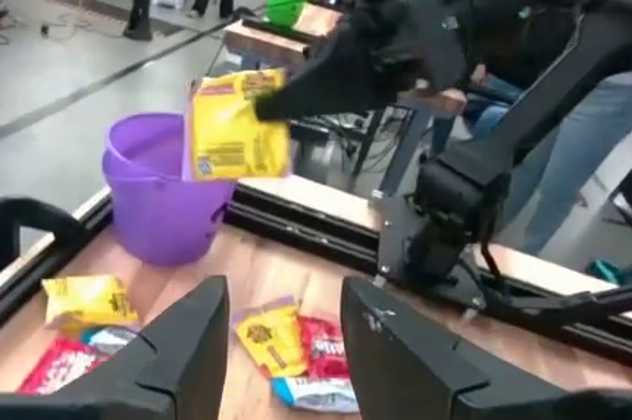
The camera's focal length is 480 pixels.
Question: width of the yellow sour-candy packet at (265, 323)? Give it in inches.
Answer: 2.1 inches

Question: Work out whether the red wrapper at (69, 360) or the yellow candy packet at (235, 146) is the more distant one.
Answer: the red wrapper

Question: Estimate the distance from the camera to the yellow sour-candy packet at (265, 323). Give it in inches.
Answer: 17.8 inches

